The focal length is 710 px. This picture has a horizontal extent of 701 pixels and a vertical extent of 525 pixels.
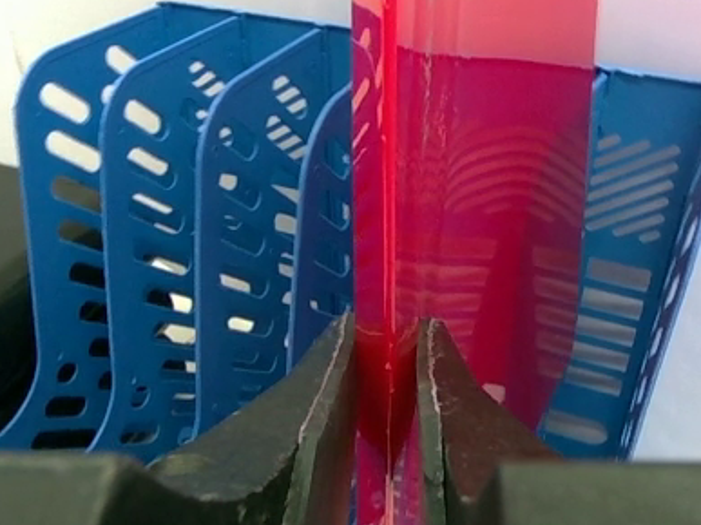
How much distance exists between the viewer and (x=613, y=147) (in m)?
0.328

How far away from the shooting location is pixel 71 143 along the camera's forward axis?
1.268 ft

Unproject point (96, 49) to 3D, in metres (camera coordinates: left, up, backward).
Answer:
(0.130, 0.110, -0.377)

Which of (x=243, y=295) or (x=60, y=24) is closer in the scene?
(x=243, y=295)

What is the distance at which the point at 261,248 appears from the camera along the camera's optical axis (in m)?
0.368

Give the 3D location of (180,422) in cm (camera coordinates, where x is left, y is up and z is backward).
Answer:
(10.2, -9.7, -43.9)

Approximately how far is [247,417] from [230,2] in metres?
0.466

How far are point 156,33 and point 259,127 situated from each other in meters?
0.115

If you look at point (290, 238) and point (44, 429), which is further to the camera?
point (44, 429)

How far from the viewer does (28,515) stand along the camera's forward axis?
34 mm

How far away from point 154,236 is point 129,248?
0.016 m

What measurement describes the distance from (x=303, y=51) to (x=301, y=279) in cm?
12.3

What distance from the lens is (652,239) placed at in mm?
334

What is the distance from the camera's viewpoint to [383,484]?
0.125m

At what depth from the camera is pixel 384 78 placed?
105 millimetres

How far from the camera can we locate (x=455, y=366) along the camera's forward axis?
0.115 m

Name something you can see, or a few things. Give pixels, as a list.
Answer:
- red folder (473,13)

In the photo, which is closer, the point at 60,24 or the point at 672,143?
the point at 672,143
